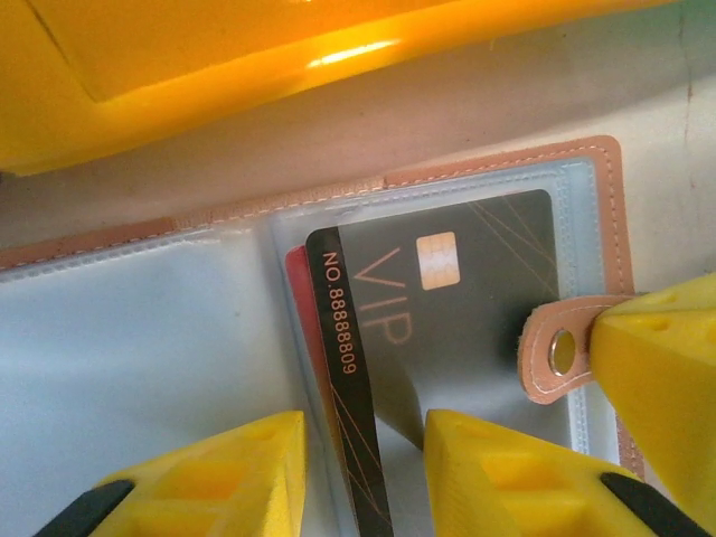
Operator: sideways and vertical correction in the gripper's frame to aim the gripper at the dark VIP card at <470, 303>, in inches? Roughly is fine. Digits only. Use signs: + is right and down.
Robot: (1, -1)
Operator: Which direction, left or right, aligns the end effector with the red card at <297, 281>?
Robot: left
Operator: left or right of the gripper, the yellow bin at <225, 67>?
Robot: left
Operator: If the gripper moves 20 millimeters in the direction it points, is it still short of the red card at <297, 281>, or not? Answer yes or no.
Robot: no
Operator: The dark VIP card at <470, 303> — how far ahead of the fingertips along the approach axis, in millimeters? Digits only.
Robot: 15
